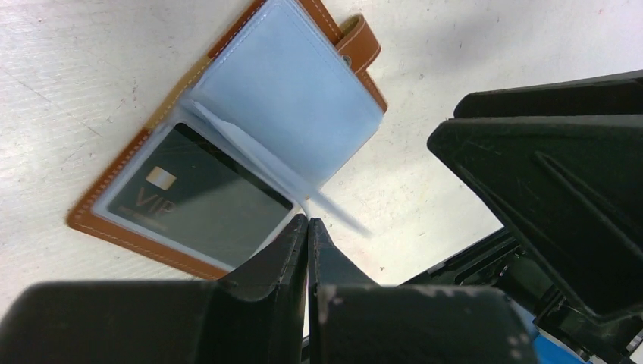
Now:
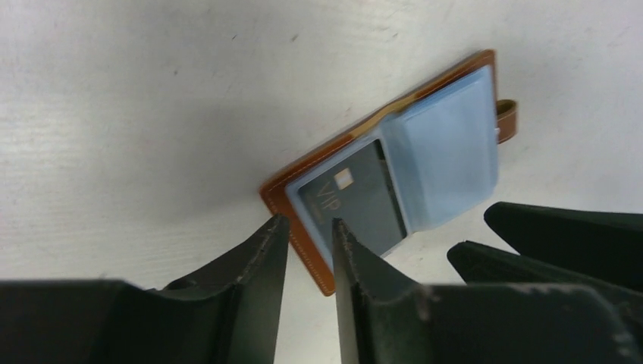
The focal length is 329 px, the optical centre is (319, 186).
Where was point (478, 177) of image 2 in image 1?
[350, 121]
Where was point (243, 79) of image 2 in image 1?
out of view
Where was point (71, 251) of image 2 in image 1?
out of view
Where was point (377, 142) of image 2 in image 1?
[180, 126]
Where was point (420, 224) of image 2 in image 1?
[300, 192]
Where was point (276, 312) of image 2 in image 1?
on the gripper
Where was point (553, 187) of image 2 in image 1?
hidden
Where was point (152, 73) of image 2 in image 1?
out of view
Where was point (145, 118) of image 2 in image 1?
out of view
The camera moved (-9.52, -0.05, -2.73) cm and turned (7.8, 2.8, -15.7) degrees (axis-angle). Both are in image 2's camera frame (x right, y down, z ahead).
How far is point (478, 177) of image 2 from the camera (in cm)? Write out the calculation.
In image 1: (350, 121)
Lens distortion: small
Corrected for the turn = (350, 121) rotated by (-7.8, -2.8, 15.7) degrees = (344, 175)
Shift in x = 344 − 478 = -134 px
Pixels from centre = 344 − 319 = 25 px
Depth = (focal length × move right − pixels from centre × move ahead) ÷ shift = (329 × (-9.52) − 25 × (-2.73)) ÷ (-134) = (-3132.08 − (-68.25)) ÷ (-134) = -3063.83 ÷ (-134) = 22.9 cm
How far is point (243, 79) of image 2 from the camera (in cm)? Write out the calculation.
In image 1: out of view, so can't triangulate
Depth ≈ 14.3 cm
